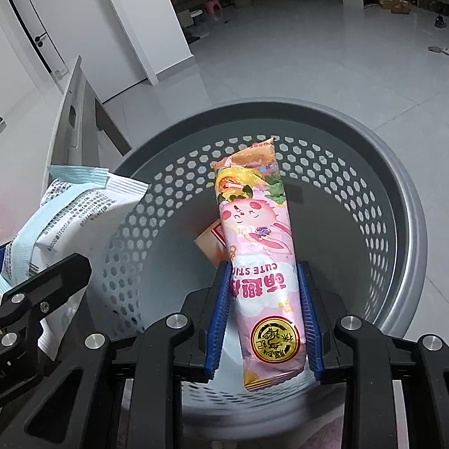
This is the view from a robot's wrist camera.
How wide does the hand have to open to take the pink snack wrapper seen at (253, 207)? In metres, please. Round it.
0.03 m
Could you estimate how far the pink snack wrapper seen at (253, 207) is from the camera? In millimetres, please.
129 mm
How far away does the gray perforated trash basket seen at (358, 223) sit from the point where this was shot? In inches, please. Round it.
9 in
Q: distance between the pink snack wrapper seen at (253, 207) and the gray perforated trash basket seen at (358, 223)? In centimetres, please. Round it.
14 cm
